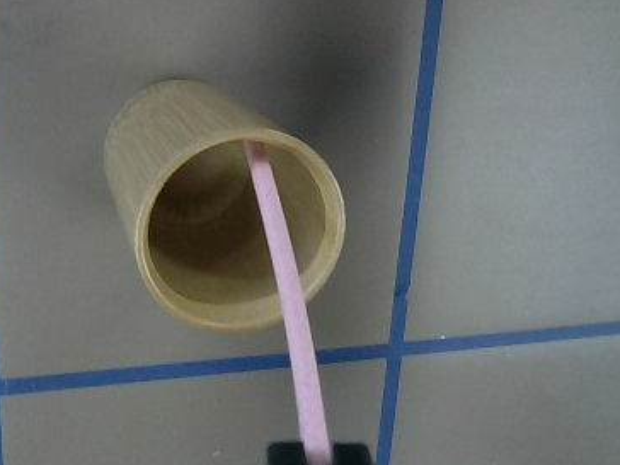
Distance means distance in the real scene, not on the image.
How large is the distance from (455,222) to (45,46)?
0.832ft

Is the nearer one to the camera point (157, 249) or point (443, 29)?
point (157, 249)

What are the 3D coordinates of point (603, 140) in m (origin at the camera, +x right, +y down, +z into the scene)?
(0.179, -0.056, 0.495)

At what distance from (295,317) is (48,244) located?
0.244 metres

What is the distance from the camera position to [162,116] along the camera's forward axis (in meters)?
0.335

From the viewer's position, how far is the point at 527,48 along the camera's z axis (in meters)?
0.457

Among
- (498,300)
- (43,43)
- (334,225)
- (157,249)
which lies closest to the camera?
(334,225)

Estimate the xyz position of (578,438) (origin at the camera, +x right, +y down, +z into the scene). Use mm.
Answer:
(187, 144, 571)

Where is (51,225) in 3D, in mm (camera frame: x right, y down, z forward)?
(-133, -3, 401)

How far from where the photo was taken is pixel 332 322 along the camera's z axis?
1.558 ft

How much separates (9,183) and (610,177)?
357 mm

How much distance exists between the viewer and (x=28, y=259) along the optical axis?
15.85 inches

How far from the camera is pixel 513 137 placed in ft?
1.552

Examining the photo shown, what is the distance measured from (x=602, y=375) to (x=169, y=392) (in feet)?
0.979

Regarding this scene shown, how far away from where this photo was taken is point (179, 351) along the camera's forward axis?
0.448m

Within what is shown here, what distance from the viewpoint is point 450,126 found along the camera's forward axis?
18.00 inches

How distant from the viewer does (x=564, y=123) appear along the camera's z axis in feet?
1.579

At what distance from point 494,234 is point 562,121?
0.255 ft

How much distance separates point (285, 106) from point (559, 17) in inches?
6.62

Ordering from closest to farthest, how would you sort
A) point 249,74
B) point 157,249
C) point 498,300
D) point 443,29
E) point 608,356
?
1. point 157,249
2. point 249,74
3. point 443,29
4. point 498,300
5. point 608,356

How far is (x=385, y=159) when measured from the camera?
0.451m

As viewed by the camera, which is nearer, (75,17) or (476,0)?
(75,17)

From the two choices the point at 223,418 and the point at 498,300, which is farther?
the point at 498,300
